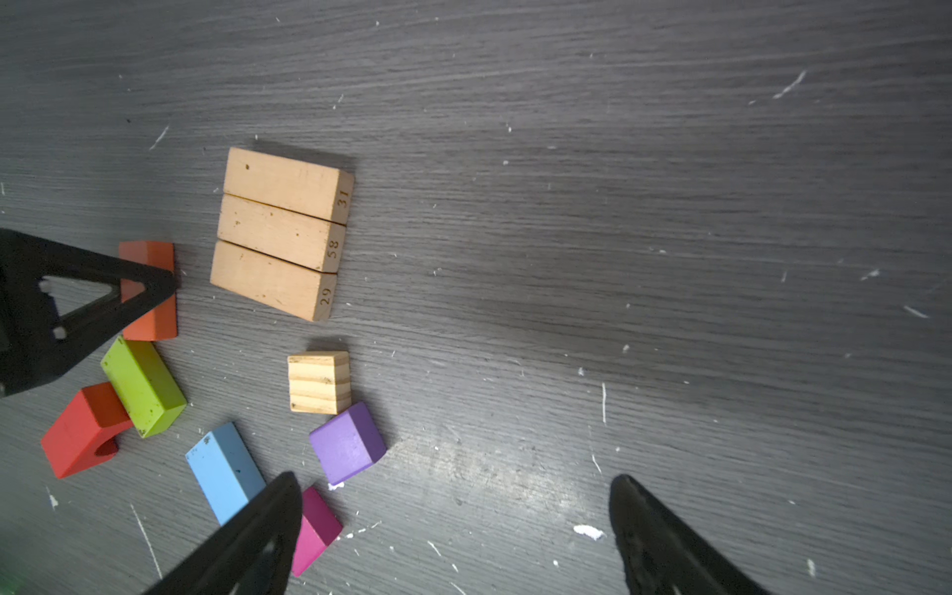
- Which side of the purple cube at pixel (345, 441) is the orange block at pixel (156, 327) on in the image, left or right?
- left
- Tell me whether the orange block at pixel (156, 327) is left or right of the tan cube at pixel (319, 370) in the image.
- left
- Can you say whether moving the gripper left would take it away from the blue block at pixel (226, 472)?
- no
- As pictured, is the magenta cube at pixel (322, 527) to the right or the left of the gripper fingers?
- left
